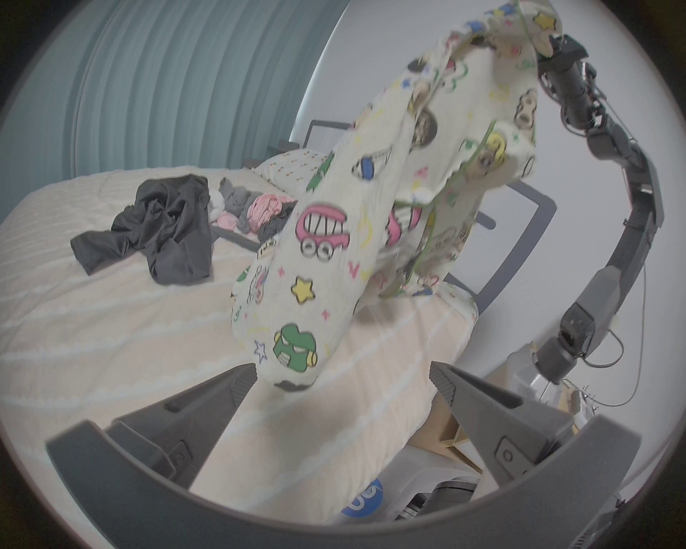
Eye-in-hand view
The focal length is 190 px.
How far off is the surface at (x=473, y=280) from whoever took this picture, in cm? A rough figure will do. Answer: Looks like 58cm.
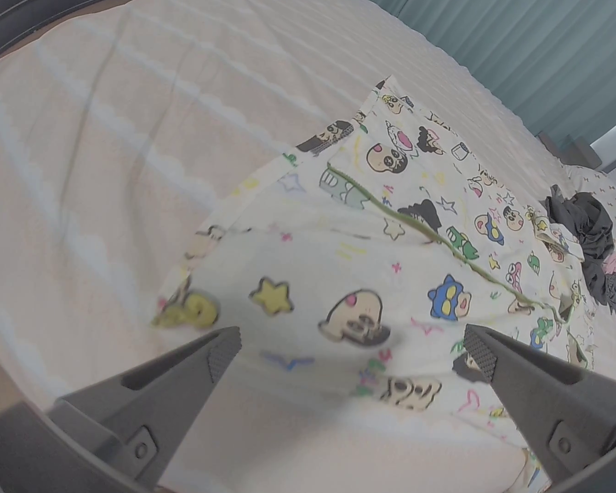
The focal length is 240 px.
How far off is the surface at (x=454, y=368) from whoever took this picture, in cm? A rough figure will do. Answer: Looks like 15cm.
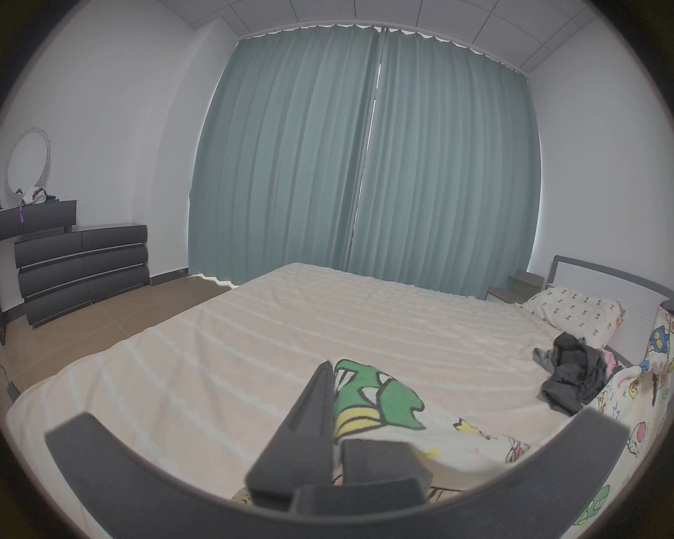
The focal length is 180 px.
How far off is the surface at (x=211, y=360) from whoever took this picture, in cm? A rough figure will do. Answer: Looks like 28cm.
